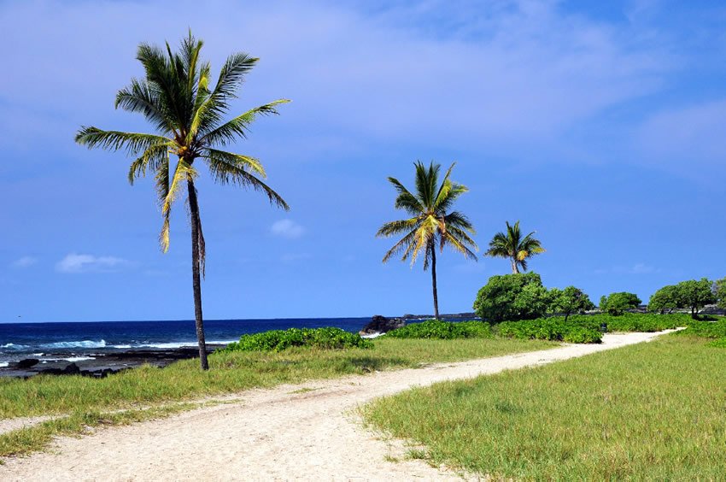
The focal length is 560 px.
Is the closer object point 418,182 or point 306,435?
point 306,435

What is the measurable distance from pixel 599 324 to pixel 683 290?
651 inches

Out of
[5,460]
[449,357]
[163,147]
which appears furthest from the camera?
[449,357]

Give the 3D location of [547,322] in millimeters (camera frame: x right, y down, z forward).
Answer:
(10971, 4862, 33125)

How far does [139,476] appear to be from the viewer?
7.16 meters

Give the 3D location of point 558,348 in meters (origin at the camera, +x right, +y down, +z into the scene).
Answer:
(9.63, 5.29, 27.42)

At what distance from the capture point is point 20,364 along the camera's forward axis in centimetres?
3309

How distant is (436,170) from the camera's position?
37.6 m

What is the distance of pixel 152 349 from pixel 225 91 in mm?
37162

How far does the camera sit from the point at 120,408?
39.1 ft

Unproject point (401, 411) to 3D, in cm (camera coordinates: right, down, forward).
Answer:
(70, 313, 1021)

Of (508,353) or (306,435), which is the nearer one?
(306,435)

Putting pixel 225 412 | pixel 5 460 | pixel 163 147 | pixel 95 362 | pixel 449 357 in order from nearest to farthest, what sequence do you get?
pixel 5 460 < pixel 225 412 < pixel 163 147 < pixel 449 357 < pixel 95 362

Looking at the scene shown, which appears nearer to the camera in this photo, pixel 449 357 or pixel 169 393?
pixel 169 393

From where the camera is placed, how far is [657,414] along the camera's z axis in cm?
967

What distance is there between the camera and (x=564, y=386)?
1297 centimetres

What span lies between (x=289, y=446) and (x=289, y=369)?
9290 mm

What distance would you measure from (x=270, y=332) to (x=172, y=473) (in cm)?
1847

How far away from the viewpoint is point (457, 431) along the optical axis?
8.53 m

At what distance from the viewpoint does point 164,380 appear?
48.7 feet

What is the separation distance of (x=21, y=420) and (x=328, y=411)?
5.85 metres

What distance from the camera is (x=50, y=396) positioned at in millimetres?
12469

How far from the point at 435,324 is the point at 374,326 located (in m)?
29.2
